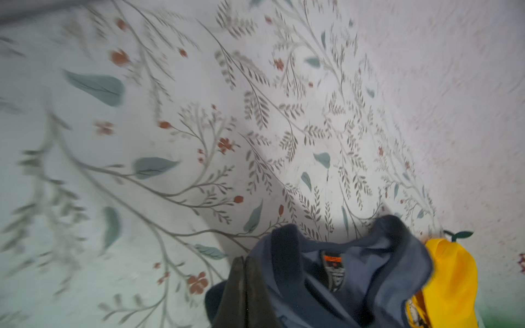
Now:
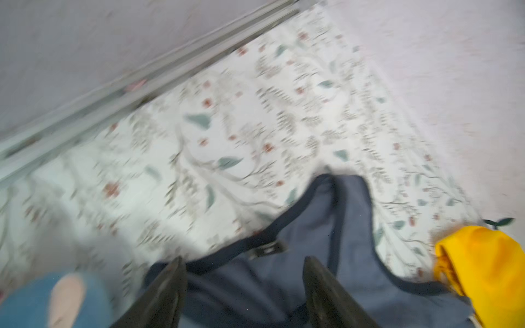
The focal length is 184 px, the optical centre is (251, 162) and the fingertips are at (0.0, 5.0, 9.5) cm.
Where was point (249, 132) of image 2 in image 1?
[197, 118]
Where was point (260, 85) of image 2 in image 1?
[221, 45]
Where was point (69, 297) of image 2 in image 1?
out of view
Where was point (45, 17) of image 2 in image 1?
out of view
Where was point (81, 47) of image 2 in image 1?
out of view
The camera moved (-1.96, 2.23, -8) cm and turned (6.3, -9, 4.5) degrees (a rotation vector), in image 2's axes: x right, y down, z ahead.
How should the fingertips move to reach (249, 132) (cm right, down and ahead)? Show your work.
In image 1: (197, 118)
Lens distortion: small
With the camera's turn undone = (197, 118) rotated by (-6.3, 9, -4.5) degrees = (226, 143)
Disparity in x = 226 - 249 = -23 px
Pixels from centre = 226 - 251 = -25 px
Depth = (focal length * move right - pixels from centre * move ahead) / disparity = (184 * (-1.96) - (-25) * (-8)) / (-23) = (-360.64 - 200) / (-23) = -560.64 / (-23) = 24.4 cm
Right of the camera ~ -0.2 cm
Down from the camera ~ -3.7 cm
From the fingertips = (right, down, depth) - fingertips = (-0.2, -3.7, 24.4) - (0.0, 5.0, 9.5) = (-0.2, -8.7, 14.9) cm
If I closed now, would that point be between the fingertips? no
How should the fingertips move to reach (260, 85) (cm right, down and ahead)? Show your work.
In image 1: (221, 45)
Lens distortion: small
With the camera's turn undone = (221, 45) rotated by (-6.3, 9, -4.5) degrees = (243, 75)
Disparity in x = 243 - 260 = -17 px
Pixels from centre = 243 - 251 = -8 px
Depth = (focal length * move right - pixels from centre * move ahead) / disparity = (184 * (-1.96) - (-8) * (-8)) / (-17) = (-360.64 - 64) / (-17) = -424.64 / (-17) = 25.0 cm
Right of the camera ~ 1.3 cm
Down from the camera ~ -9.8 cm
From the fingertips = (right, down, depth) - fingertips = (1.3, -9.8, 25.0) - (0.0, 5.0, 9.5) = (1.3, -14.8, 15.5) cm
If I closed now, would that point be between the fingertips? no
